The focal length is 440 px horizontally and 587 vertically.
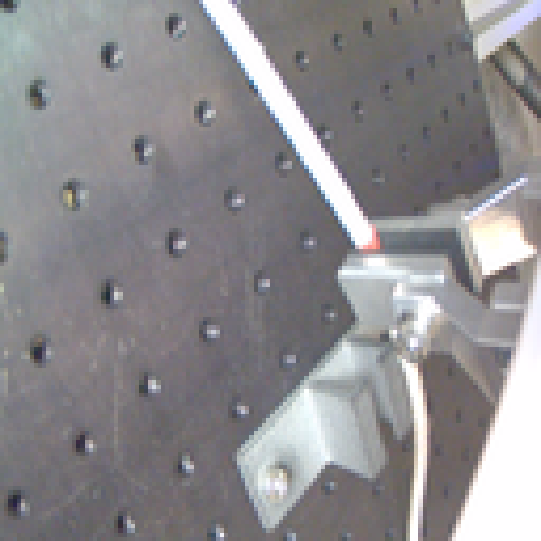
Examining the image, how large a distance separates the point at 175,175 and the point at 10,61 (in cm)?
5.7

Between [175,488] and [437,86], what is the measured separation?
8.05 inches

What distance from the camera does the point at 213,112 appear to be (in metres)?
0.146

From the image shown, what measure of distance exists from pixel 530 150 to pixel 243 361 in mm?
815

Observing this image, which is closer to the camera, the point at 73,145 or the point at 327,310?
the point at 73,145

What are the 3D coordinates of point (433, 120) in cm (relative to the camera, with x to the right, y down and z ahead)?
(9.1, -6.1, 22.7)

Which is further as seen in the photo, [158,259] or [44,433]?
[158,259]

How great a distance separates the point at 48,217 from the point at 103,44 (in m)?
0.043

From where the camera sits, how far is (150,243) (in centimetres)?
13.3

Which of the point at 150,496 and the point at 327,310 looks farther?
the point at 327,310

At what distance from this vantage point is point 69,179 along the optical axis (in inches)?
4.65

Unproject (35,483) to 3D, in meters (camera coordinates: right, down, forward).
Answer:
(-0.066, 0.046, 0.111)

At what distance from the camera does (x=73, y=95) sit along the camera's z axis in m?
0.118

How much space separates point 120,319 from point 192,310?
24mm

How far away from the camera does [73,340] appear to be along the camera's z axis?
0.119 m

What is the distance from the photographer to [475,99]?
0.850 feet

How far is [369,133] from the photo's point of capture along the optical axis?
194mm

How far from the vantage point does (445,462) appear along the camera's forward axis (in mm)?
237

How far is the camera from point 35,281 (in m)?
0.112

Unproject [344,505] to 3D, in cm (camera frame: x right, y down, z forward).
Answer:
(3.5, 7.9, 18.6)

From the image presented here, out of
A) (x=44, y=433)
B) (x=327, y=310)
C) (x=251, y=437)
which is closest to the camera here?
(x=44, y=433)

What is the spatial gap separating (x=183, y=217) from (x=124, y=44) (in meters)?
0.046

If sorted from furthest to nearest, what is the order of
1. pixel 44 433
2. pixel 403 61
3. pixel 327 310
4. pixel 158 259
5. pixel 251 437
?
pixel 403 61 > pixel 327 310 > pixel 251 437 > pixel 158 259 > pixel 44 433
